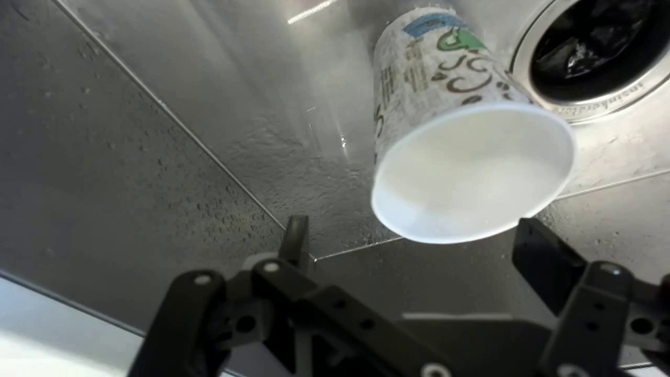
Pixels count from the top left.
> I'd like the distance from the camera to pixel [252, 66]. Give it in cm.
24.4 centimeters
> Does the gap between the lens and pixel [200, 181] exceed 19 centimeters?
yes
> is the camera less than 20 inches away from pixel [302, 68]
yes
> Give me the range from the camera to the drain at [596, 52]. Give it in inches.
10.3 inches
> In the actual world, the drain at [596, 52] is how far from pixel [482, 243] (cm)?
17.7 centimeters
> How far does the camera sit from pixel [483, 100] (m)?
0.140 meters
